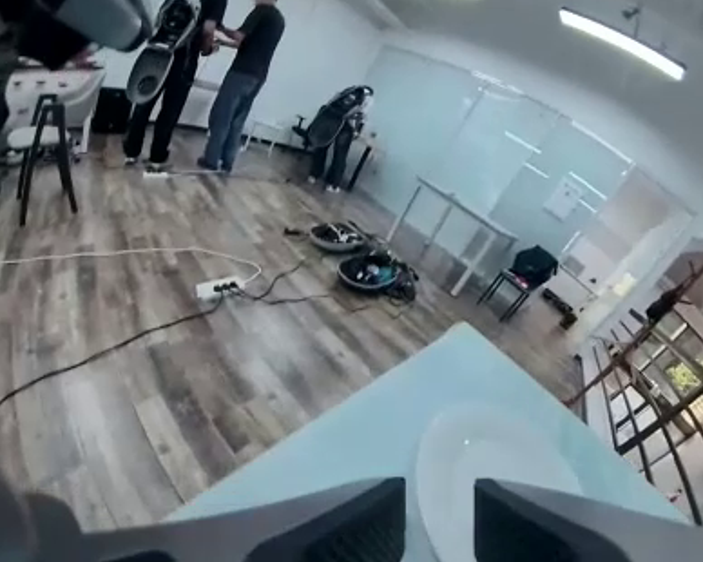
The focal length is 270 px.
The surface at 508,251 appears at a camera distance of 3.02m.
Out of the surface at 225,508 and the plate at pixel 473,463, the one further from the camera is the plate at pixel 473,463.
The surface at 258,135 is at a depth of 4.27m.
Given the surface at 221,155 and the surface at 298,252, the farther one from the lens is the surface at 221,155.
The depth at the surface at 671,258 is 1.74m.
The camera is separated from the surface at 624,327 by 2.24m.
Measured point to point, the surface at 225,508 and the surface at 671,258 are 3.87m apart.
